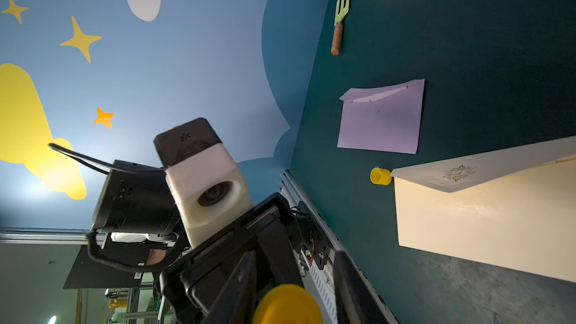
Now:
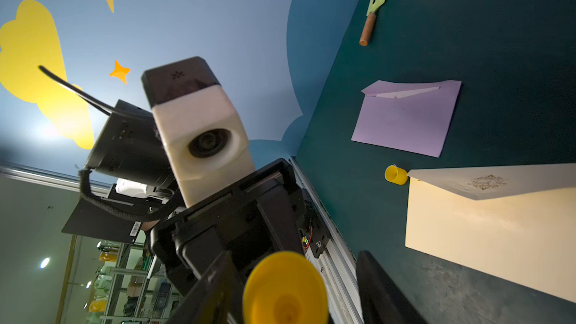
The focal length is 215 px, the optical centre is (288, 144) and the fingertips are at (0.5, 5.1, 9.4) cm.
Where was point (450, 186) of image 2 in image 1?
[427, 182]
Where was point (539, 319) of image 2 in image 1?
[524, 298]
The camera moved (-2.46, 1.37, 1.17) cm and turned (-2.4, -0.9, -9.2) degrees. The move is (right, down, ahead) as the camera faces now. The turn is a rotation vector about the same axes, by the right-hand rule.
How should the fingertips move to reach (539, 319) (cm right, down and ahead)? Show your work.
Same point in image 1: (524, 298)
Lens distortion: small
With the camera's turn undone = (524, 298) rotated by (2.4, 0.9, 9.2) degrees = (497, 322)
Parallax in x = 497 - 539 = -42 px
Pixels from centre = 497 - 288 = 209 px
Depth = (focal length * move right - pixels from centre * move ahead) / parallax = (215 * (-2.46) - 209 * 1.17) / (-42) = (-528.9 - 244.53) / (-42) = -773.43 / (-42) = 18.4 cm
Right of the camera: about 21.5 cm
Down from the camera: about 14.1 cm
Offset = (right, down, depth) - fingertips = (21.5, 14.1, 18.4) - (0.5, 5.1, 9.4) = (21.0, 9.0, 9.0) cm
Between the fingers? no
